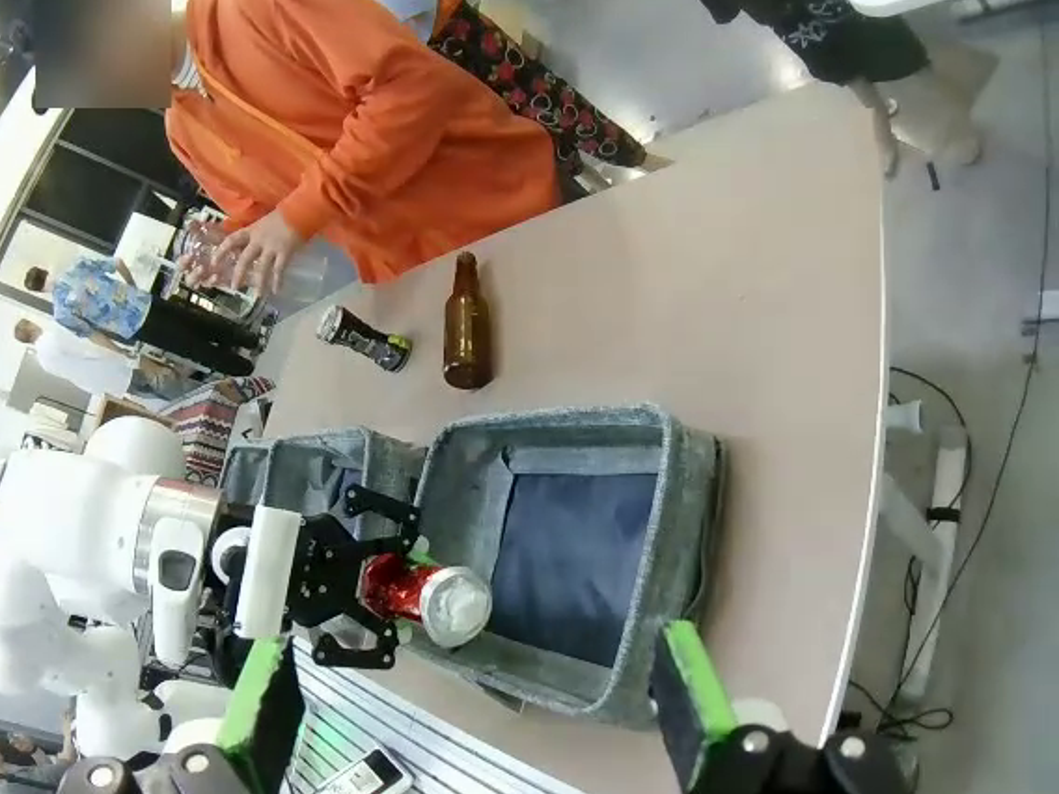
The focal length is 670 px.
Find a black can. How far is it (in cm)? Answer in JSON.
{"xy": [360, 338], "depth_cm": 90.8}
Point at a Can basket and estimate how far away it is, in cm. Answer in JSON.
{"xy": [687, 453], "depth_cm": 43.9}
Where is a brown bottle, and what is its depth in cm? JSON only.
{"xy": [467, 319], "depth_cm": 78.2}
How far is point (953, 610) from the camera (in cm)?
94.9
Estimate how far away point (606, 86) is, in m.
2.340
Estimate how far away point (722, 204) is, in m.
0.569
